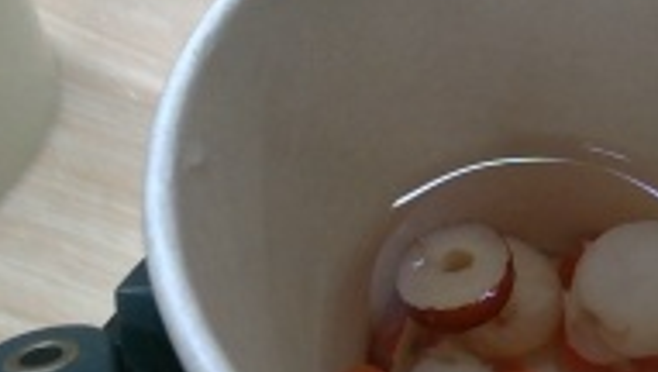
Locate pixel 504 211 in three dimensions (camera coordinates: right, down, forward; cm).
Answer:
(3.3, 0.5, 13.5)

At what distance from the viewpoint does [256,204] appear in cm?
8.9

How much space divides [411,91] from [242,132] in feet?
0.119

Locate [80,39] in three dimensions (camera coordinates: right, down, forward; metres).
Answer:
(-0.081, -0.049, 0.269)

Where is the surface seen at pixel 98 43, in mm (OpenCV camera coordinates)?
(-75, -48, 267)

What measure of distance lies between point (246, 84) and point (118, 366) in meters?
0.031

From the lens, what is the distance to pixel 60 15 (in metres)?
0.279

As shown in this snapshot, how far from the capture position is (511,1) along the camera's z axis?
0.104m

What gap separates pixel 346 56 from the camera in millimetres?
97

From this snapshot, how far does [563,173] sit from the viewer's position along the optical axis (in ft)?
0.442

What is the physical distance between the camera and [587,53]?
0.112 meters

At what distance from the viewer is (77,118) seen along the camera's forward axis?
246mm

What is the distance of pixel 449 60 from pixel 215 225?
0.161 feet

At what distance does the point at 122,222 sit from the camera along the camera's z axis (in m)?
0.219

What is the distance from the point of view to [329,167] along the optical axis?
0.105 metres

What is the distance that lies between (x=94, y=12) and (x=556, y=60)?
20.3 cm

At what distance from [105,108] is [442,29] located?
165mm
